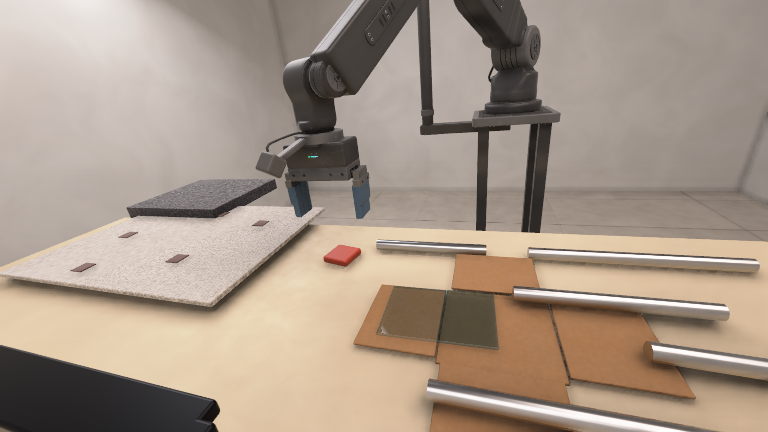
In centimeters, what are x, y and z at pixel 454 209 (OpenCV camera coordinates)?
(58.6, -5.4, 256.2)

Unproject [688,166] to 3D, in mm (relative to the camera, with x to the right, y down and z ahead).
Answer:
(2345, -381, 2374)

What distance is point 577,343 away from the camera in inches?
12.19

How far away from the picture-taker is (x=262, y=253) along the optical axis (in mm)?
526

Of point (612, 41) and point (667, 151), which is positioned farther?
point (667, 151)

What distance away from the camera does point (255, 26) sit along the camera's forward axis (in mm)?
2572

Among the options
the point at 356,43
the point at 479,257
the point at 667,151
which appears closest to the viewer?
the point at 356,43

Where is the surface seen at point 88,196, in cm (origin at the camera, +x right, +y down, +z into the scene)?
(-144.4, -9.5, 150.7)

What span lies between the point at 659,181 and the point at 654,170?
0.344ft

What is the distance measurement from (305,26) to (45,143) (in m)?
2.119

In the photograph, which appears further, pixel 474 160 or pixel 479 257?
pixel 474 160

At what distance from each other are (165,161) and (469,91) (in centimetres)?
228.5

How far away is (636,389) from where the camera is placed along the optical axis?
0.262 meters

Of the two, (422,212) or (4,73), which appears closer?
(4,73)

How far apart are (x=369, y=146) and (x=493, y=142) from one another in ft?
3.788

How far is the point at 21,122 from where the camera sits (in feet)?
4.204

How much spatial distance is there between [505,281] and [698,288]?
0.728 feet

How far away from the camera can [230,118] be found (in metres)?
2.342

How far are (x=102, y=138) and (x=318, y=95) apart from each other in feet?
5.866

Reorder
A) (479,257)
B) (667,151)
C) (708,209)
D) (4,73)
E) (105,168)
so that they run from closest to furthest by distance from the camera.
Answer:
(479,257) < (4,73) < (105,168) < (708,209) < (667,151)

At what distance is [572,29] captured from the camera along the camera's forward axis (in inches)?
88.29

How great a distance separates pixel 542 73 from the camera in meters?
2.400

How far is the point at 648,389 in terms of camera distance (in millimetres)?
260
